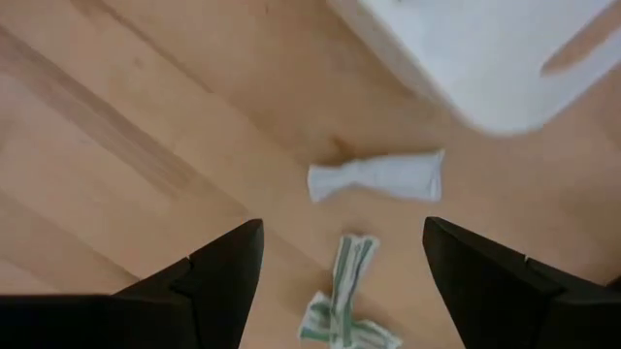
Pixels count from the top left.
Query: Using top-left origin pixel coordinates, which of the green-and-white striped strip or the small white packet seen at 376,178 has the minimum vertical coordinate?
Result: the small white packet
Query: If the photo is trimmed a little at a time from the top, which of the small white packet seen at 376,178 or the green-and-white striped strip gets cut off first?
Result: the small white packet
